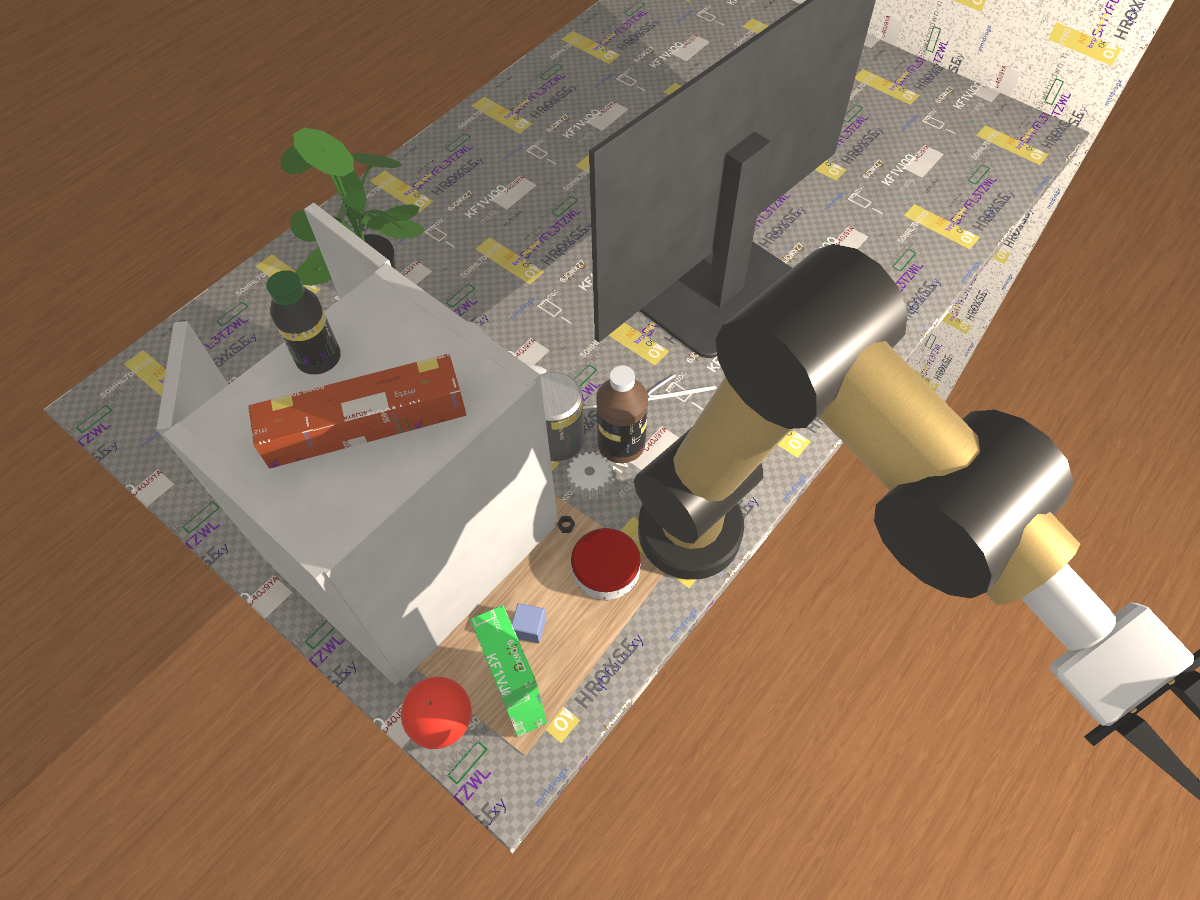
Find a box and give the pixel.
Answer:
(356,411)

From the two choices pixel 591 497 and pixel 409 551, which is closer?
pixel 409 551

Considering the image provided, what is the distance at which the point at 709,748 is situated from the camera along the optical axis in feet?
6.005

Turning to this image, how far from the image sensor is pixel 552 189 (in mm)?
1461

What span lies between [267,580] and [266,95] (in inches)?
91.71

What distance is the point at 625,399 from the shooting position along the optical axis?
1089 millimetres

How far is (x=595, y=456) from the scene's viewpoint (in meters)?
1.172

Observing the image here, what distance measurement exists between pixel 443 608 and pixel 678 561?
0.285 metres

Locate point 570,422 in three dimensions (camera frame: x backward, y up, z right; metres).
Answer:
(-1.122, 0.035, -0.037)

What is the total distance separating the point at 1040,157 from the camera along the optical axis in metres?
1.483

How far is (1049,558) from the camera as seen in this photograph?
64.4 centimetres

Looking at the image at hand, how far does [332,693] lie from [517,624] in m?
1.028

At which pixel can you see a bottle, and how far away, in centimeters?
(302, 324), 81.4 centimeters

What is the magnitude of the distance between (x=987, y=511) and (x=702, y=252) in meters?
0.679

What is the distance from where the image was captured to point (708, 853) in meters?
1.729

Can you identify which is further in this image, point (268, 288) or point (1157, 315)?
point (1157, 315)

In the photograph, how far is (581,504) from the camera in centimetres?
116.3

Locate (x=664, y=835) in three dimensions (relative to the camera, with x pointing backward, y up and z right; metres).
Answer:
(-1.747, -0.756, 0.127)

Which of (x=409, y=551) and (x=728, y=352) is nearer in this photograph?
(x=728, y=352)
